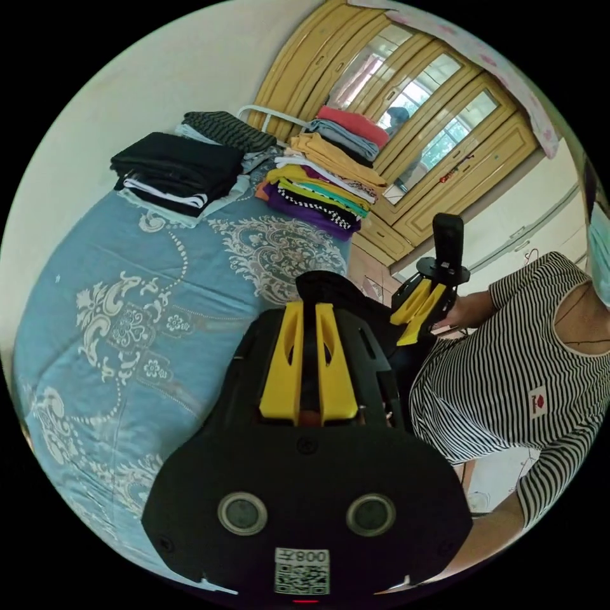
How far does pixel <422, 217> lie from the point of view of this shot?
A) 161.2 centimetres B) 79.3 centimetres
A) 161.2 centimetres
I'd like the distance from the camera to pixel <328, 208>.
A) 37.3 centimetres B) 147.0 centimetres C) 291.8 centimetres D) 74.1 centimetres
D) 74.1 centimetres
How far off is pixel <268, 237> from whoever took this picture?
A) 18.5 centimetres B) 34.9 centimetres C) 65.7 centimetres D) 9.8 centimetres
C) 65.7 centimetres
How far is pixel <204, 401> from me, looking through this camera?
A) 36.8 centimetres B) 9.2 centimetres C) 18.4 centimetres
A) 36.8 centimetres
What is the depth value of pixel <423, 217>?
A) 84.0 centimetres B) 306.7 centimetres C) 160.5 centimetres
C) 160.5 centimetres
